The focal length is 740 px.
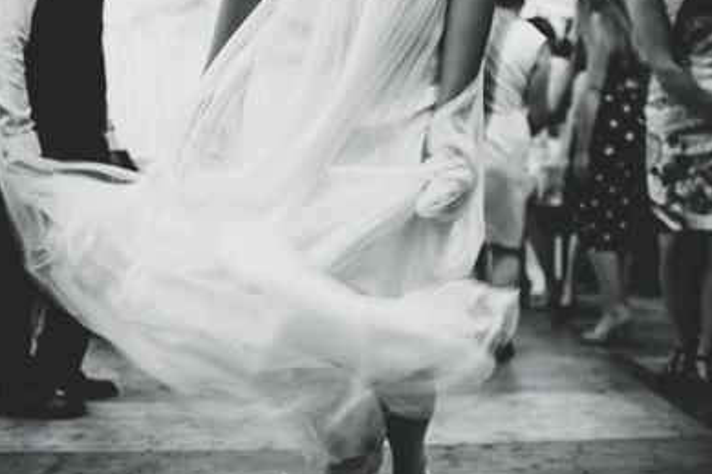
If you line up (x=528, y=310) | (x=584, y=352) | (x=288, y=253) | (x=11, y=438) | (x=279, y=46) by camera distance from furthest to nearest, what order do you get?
(x=528, y=310) > (x=584, y=352) > (x=11, y=438) > (x=279, y=46) > (x=288, y=253)

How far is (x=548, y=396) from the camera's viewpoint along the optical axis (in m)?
2.46

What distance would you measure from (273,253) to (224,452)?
1.07 m

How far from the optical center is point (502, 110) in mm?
2917

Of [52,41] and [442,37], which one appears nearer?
[442,37]

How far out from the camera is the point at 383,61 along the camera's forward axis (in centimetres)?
120

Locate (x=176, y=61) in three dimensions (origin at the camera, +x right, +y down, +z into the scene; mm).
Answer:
(-1971, -1929, 8356)

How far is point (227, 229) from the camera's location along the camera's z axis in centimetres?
108

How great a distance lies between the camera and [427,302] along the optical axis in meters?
1.02

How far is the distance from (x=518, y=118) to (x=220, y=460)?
1.79m

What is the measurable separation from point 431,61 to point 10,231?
1.52 meters

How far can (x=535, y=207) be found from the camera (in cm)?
441

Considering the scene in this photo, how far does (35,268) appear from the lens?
1463 millimetres

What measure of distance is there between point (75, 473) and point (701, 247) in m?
2.61

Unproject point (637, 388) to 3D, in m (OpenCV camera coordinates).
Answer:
(0.99, 0.53, 2.52)

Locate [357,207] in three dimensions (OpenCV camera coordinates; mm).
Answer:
(3, -43, 1110)

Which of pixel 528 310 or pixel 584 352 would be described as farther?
pixel 528 310

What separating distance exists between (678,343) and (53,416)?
2045 millimetres

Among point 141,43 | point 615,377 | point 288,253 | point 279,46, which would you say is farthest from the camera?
point 141,43

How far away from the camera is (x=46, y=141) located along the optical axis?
2284 mm

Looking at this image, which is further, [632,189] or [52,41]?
[632,189]

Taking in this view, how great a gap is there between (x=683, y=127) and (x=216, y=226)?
175 cm

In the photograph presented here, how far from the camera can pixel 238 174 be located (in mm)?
1142
